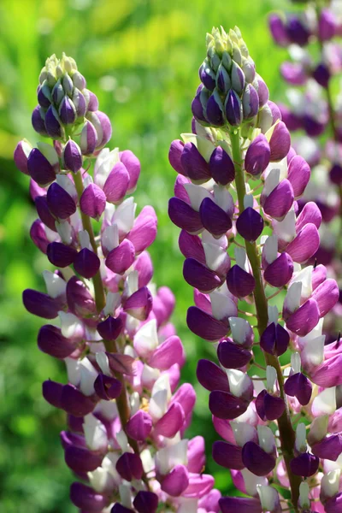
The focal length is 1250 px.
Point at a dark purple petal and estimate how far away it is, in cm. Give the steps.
Position in the image: (257, 156)
Endpoints: (253, 175), (262, 134)
Size in pixels = √((262 - 253)² + (175 - 134)²) = 42 px
True size ≈ 1.4 cm
Depth = focal length · true size / size in pixels = 1250 · 1.4 / 42 = 41.7 cm
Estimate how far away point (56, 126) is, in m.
0.445
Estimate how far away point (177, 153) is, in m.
0.430
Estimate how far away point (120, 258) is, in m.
0.441
